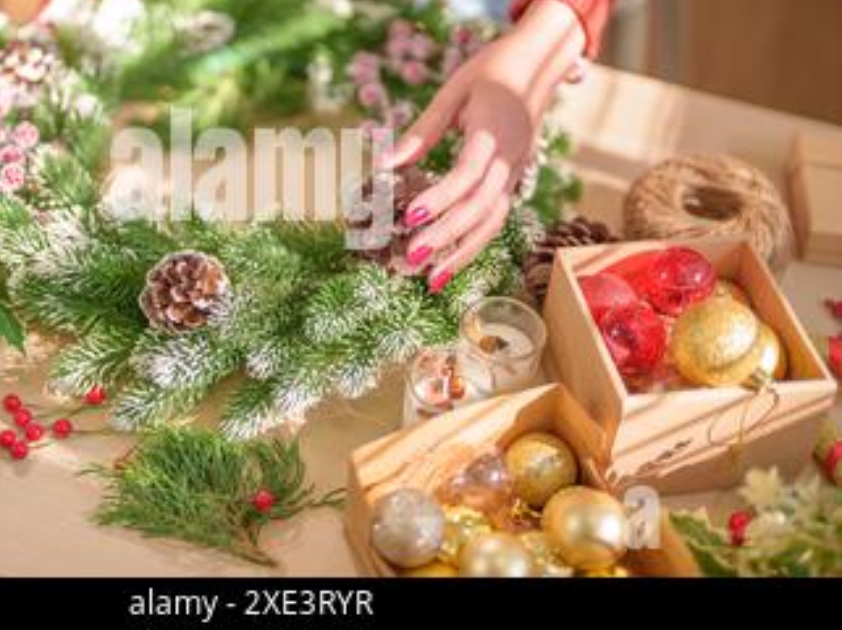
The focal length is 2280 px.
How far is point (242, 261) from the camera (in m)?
1.291
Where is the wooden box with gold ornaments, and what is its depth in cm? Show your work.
Location: (502, 500)
Opposite edges: (350, 484), (667, 515)
Apparent size = sqrt((667 - 350)^2 + (515 - 484)^2) = 319 px
Actual size ≈ 16.7 cm
Distance from the camera = focal length * actual size / apparent size = 2280 * 16.7 / 319 = 119.4 cm
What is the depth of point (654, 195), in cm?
134.9
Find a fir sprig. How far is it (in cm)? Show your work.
Location: (208, 489)
Opposite edges: (90, 471), (339, 492)
Apparent size = sqrt((339 - 90)^2 + (492 - 471)^2) = 250 px
Actual size ≈ 13.4 cm
Distance from the camera = focal length * actual size / apparent size = 2280 * 13.4 / 250 = 122.2 cm
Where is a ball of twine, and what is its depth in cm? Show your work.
Location: (709, 206)
Opposite edges: (630, 190), (788, 219)
Apparent size = sqrt((788 - 630)^2 + (219 - 190)^2) = 161 px
Actual size ≈ 9.5 cm
Distance from the camera = focal length * actual size / apparent size = 2280 * 9.5 / 161 = 134.5 cm
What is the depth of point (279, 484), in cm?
123.1
